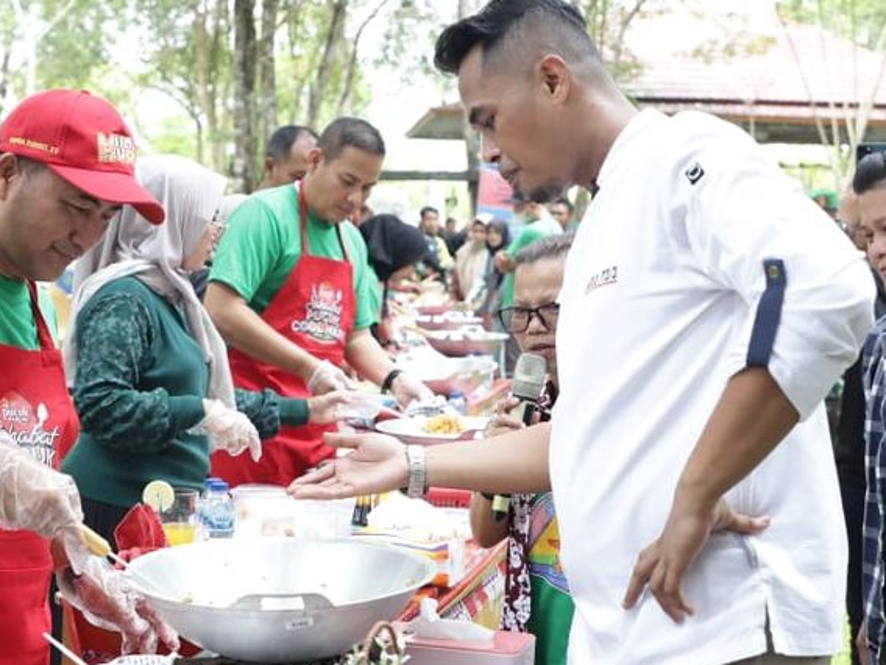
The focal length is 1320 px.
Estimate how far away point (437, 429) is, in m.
4.57
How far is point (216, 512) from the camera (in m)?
3.16
